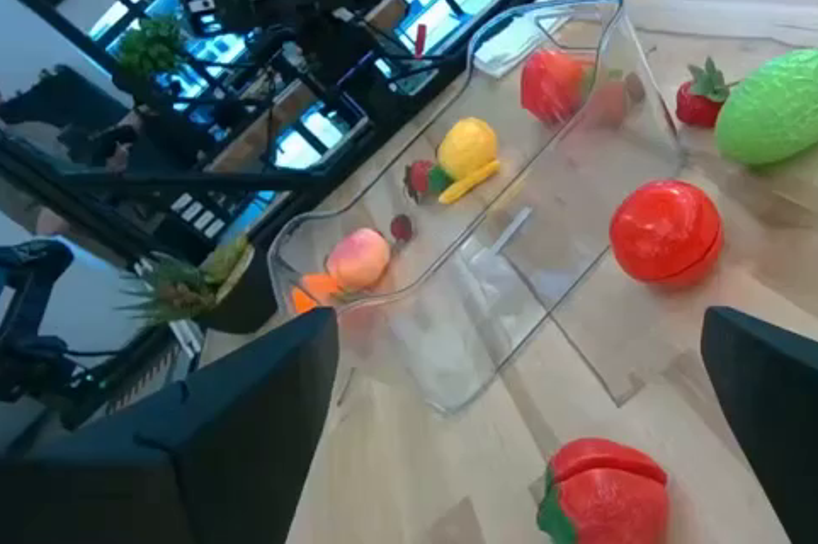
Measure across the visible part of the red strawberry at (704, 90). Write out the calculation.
True size ≈ 3.7 cm
Opposite edges: (690, 123), (715, 65)
Size in pixels = √((715 − 690)² + (123 − 65)²) = 63 px
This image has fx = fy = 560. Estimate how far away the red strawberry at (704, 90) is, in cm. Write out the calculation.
Depth = focal length × true size ÷ size in pixels = 560 × 3.7 ÷ 63 = 32.9 cm
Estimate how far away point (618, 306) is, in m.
0.30
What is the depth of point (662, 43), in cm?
45.3
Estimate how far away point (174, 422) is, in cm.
6.2
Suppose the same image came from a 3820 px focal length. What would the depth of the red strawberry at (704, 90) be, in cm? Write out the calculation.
Depth = focal length × true size ÷ size in pixels = 3820 × 3.7 ÷ 63 = 224.3 cm
